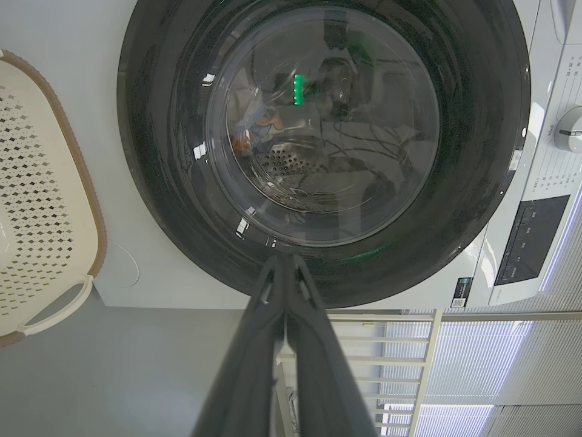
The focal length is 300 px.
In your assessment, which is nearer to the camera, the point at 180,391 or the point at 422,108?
the point at 422,108

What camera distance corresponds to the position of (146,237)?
1.497ft

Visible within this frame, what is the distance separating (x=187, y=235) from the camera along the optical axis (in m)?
0.39

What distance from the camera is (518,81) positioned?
0.27 metres

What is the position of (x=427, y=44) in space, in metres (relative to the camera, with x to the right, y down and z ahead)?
(0.141, -0.180, 0.296)

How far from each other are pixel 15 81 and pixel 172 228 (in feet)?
0.79

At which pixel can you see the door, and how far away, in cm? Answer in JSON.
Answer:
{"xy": [160, 182], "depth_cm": 36.0}

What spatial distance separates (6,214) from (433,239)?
0.57m

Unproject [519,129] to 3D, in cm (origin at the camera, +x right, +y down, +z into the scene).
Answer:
(23.2, -9.0, 29.0)

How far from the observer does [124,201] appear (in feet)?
1.40

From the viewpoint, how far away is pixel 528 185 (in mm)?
352

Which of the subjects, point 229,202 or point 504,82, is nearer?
point 504,82

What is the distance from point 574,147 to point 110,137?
563 mm

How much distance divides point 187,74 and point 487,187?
1.153 ft

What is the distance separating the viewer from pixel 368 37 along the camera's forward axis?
0.32 metres

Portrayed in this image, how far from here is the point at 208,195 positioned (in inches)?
15.08

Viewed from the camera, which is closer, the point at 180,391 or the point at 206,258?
the point at 206,258

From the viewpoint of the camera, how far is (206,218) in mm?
386

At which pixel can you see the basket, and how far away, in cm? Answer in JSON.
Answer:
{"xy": [27, 200], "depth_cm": 39.2}
